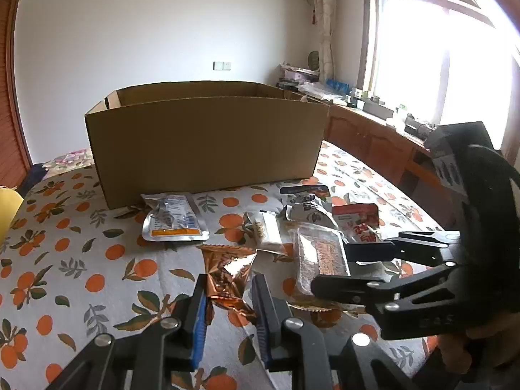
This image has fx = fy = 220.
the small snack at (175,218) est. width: 6.0cm
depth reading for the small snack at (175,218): 21.9cm
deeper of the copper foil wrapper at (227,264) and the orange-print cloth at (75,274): the orange-print cloth
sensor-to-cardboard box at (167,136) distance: 21.2cm
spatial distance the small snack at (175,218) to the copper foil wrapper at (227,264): 11.4cm
